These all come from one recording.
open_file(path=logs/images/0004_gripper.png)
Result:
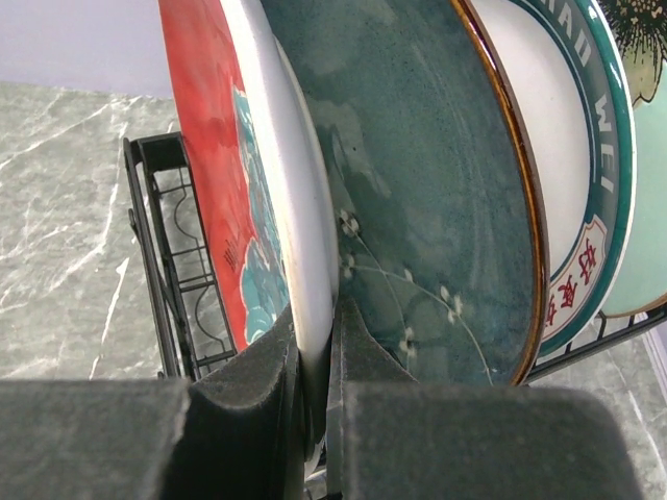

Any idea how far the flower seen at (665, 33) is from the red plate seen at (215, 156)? 21.0 cm
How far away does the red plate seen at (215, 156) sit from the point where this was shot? 23.5 cm
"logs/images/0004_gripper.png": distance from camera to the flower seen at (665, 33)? 18.3 cm
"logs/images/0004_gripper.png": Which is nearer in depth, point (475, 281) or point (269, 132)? point (269, 132)
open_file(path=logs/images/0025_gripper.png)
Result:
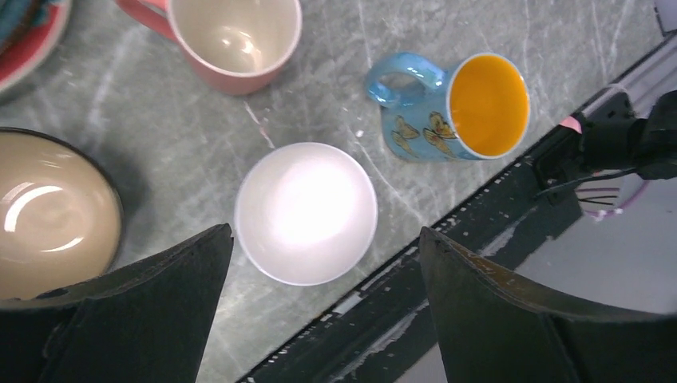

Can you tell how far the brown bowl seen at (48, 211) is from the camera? 25.8 cm
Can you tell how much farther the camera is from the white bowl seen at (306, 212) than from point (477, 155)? 4.6 cm
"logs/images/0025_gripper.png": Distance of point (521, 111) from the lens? 28.9 cm
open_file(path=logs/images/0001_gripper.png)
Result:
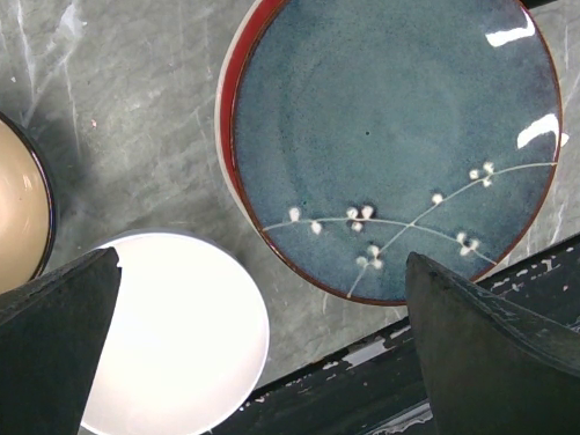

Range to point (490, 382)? 9.1 cm
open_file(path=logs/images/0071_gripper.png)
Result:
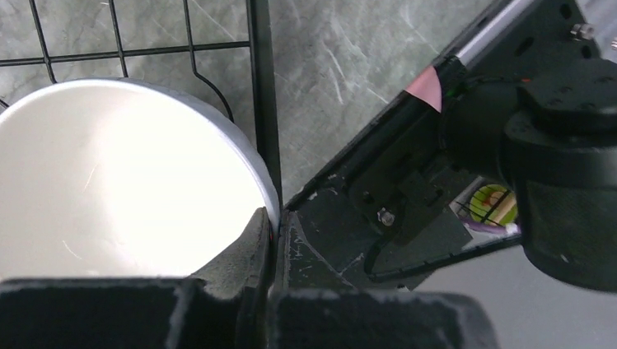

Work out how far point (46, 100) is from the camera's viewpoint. 11.5 cm
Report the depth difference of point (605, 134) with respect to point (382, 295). 9.9 cm
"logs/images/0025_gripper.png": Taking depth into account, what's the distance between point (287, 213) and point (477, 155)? 16.7 cm
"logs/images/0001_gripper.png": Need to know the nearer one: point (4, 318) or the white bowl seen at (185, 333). point (4, 318)
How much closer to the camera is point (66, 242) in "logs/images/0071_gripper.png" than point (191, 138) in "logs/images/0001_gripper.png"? 16.1 cm
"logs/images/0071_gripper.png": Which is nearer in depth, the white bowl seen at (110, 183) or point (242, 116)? the white bowl seen at (110, 183)
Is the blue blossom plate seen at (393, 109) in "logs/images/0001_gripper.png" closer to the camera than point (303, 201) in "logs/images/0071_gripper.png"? nope
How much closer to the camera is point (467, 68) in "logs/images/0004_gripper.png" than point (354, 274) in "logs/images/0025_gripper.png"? 26.2 cm
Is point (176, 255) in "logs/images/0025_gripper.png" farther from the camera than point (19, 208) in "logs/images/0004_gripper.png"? nope
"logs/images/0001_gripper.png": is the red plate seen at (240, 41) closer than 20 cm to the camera nope
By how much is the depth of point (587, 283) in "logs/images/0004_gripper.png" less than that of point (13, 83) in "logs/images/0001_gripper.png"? 12.1 cm
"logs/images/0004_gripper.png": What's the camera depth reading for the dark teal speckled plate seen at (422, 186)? 13.7 cm
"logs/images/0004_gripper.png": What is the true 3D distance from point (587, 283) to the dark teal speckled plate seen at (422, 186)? 7.5 cm
